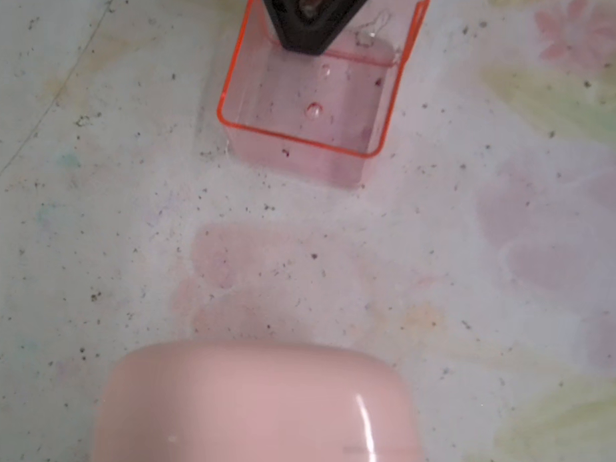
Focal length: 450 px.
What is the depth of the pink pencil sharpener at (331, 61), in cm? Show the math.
Real span: about 6.3 cm
Endpoints: (238, 37), (400, 80)
Span in pixels = sqrt((400 - 238)^2 + (80 - 37)^2) = 168 px
Depth = focal length * real span / span in pixels = 450 * 6.3 / 168 = 16.9 cm
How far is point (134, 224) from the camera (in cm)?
16.3
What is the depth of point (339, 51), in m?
0.17
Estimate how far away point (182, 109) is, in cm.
17.0
